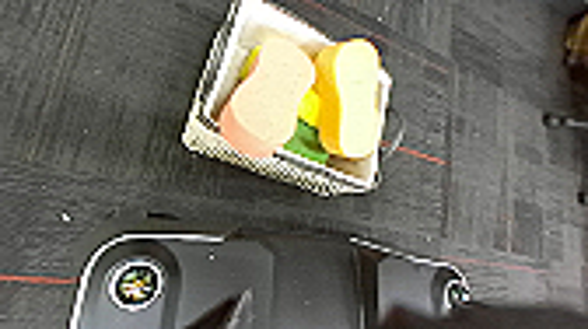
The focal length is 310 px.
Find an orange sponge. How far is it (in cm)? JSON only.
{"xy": [257, 120], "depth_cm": 49.0}
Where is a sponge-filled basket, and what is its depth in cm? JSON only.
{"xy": [260, 22], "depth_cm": 63.1}
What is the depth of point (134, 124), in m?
0.631
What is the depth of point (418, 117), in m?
1.003
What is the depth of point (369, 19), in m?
0.953
